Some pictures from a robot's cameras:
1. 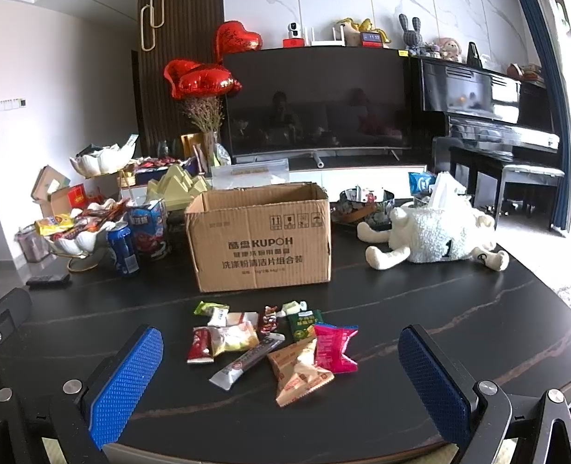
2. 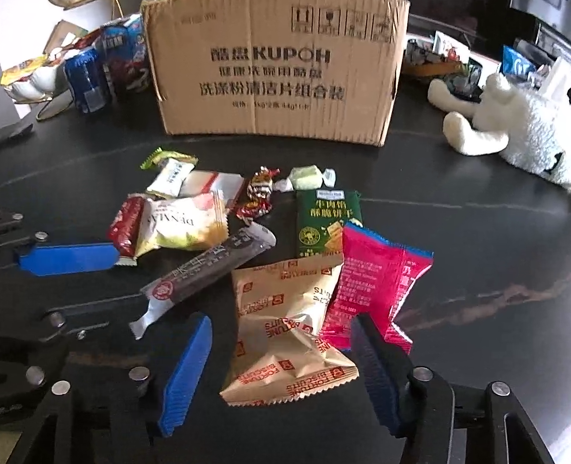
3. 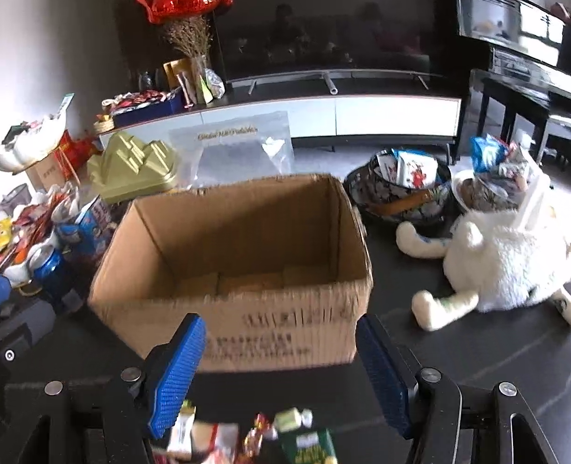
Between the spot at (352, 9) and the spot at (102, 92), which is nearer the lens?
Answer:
spot at (352, 9)
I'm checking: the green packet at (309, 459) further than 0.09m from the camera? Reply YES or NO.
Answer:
YES.
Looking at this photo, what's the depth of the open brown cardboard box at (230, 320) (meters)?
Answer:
0.207
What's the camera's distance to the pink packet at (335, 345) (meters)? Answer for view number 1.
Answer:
0.319
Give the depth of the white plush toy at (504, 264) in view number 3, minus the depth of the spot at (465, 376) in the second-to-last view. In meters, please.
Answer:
0.126
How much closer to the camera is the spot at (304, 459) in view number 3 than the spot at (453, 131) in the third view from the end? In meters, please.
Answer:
1.146
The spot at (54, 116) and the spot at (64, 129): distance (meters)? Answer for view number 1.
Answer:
0.200
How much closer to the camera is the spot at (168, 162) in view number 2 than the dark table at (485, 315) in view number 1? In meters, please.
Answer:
0.135
